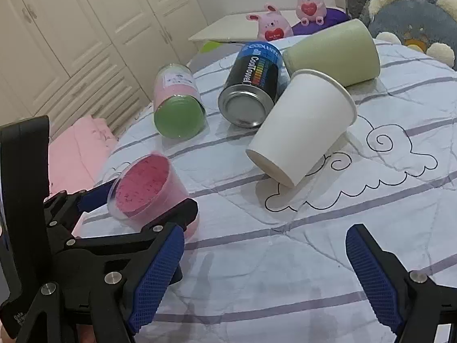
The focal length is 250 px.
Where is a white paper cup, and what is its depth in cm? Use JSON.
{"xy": [314, 112], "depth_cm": 19.8}
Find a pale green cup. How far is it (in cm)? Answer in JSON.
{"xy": [343, 52], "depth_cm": 24.8}
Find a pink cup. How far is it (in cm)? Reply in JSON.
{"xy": [147, 189], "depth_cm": 21.9}
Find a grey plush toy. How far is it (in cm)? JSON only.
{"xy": [435, 24], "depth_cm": 54.1}
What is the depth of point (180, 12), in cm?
172.7
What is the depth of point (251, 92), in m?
0.259
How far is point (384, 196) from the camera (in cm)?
18.7
